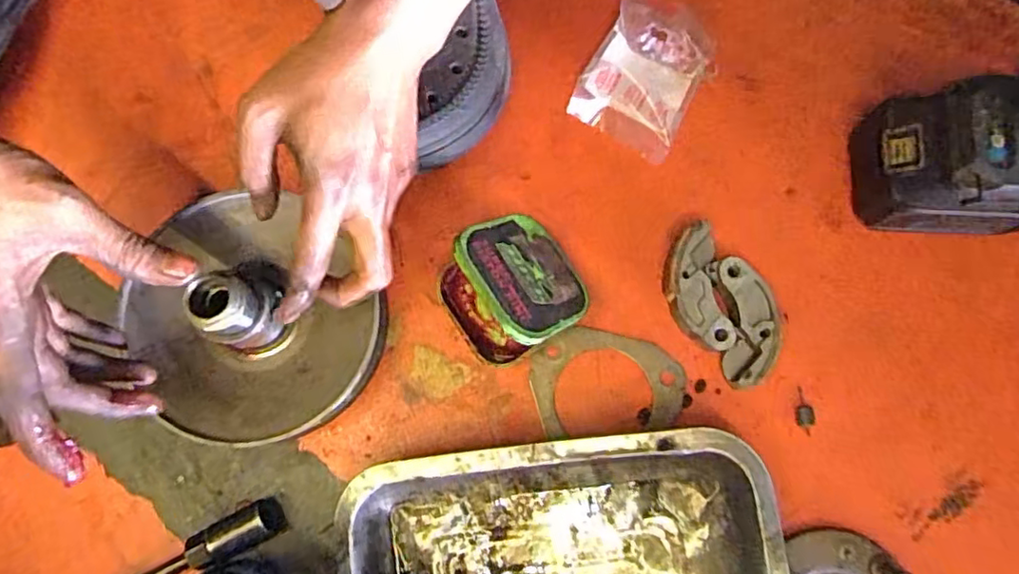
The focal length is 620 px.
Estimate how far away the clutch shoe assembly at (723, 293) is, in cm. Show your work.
Opposite edges: (672, 244), (775, 362)
Physical size ≈ 10.6 cm
Size in the image = √((775 - 672)² + (362 - 244)²) = 157 px
Distance from the camera = focal length × physical size / size in the image = 620 × 10.6 / 157 = 41.9 cm
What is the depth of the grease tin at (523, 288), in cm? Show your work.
Opposite edges: (474, 224), (543, 342)
Physical size ≈ 8.7 cm
Size in the image = √((543 - 474)² + (342 - 224)²) = 137 px
Distance from the camera = focal length × physical size / size in the image = 620 × 8.7 / 137 = 39.4 cm
